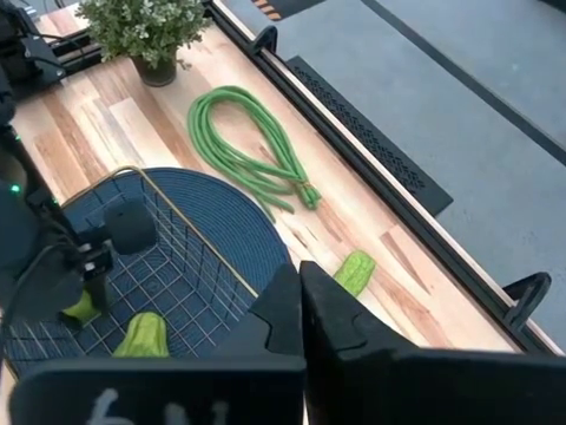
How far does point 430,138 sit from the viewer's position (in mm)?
1777

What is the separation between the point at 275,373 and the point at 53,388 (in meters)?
0.021

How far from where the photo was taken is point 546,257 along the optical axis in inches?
61.12

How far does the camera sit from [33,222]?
22.4 cm

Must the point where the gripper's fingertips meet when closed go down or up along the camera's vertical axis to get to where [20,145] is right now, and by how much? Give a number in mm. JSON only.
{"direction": "up", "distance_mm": 70}

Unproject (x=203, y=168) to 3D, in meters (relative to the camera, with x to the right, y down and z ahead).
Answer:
(-0.128, -0.070, 0.602)

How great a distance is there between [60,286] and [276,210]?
13.88 inches

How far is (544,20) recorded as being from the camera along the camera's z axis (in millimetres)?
2247

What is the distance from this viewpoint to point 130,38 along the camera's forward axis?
1.699 ft

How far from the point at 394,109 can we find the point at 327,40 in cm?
54.2

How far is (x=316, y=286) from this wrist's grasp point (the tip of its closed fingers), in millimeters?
23

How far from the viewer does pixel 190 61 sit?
0.705 meters

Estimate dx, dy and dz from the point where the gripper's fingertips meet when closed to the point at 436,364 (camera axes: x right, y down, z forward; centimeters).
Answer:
(1.2, -0.4, -7.2)

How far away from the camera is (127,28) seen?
0.515 m

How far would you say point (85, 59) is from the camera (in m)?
0.666

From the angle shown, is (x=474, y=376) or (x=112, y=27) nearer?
(x=474, y=376)

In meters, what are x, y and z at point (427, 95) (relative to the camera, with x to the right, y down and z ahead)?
(0.694, -0.568, 1.904)

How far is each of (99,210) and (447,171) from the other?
1.517 meters

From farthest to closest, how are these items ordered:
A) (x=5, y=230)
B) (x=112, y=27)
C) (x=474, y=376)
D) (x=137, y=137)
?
(x=137, y=137)
(x=112, y=27)
(x=5, y=230)
(x=474, y=376)

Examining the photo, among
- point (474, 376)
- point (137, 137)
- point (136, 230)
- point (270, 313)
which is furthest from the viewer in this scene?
point (137, 137)

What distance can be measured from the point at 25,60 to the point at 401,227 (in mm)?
661

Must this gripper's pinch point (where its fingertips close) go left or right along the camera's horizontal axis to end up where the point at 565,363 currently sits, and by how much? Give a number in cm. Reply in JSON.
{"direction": "right", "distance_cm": 2.3}

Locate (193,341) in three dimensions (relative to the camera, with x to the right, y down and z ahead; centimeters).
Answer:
(-11.4, 16.5, 47.9)

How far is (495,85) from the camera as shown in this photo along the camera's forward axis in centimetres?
197.3

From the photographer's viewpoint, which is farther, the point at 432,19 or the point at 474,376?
the point at 432,19

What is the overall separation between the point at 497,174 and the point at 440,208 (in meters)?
0.973

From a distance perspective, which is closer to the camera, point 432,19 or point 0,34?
point 0,34
